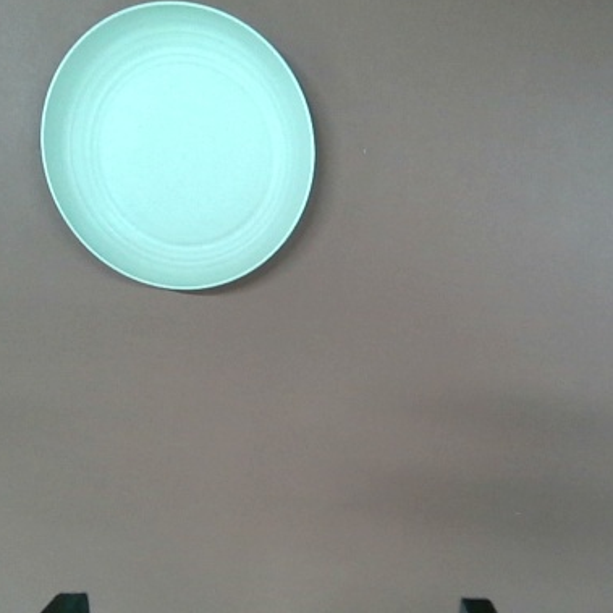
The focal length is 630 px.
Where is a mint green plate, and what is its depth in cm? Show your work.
Position in the image: (180, 136)
Opposite edges: (41, 145), (312, 145)
Apparent span = 312 - 41 = 271 px
Actual span ≈ 22.6 cm
Distance from the camera = focal length × actual span / apparent span = 630 × 22.6 / 271 = 52.5 cm
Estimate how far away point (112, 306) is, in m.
0.57
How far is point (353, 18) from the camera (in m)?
0.51
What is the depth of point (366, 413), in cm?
59.9
